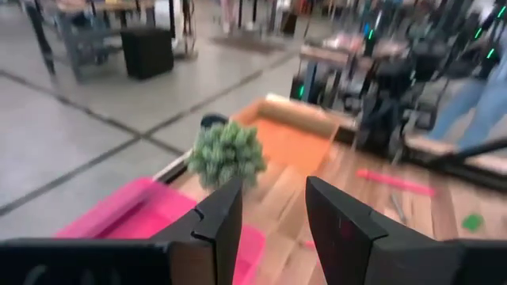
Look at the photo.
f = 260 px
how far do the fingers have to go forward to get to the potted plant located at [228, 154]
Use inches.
12.3 in.
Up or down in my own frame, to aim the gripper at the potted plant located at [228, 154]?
Down.
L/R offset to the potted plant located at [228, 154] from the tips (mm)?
Left: 57 mm.
